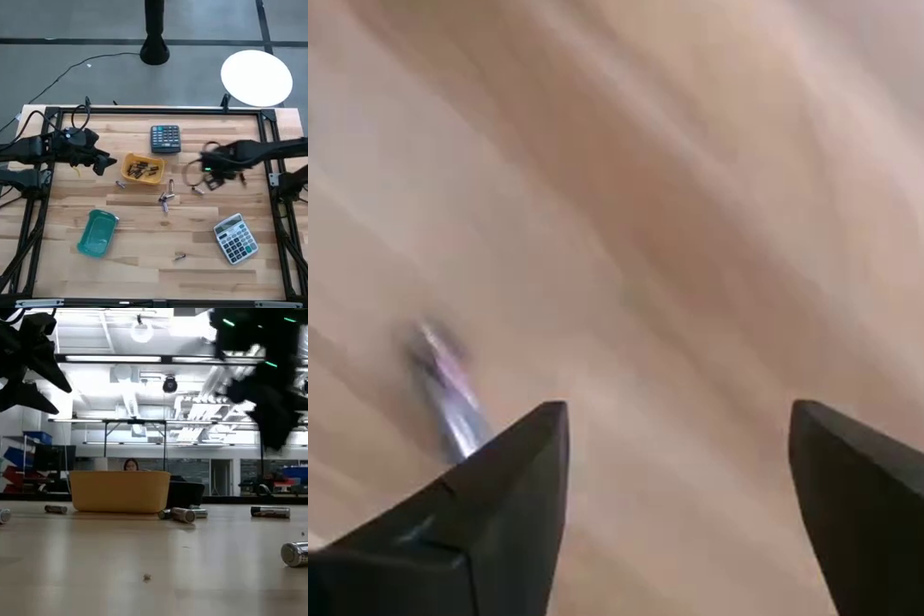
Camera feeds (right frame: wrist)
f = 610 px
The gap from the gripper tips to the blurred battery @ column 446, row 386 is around 11 cm.
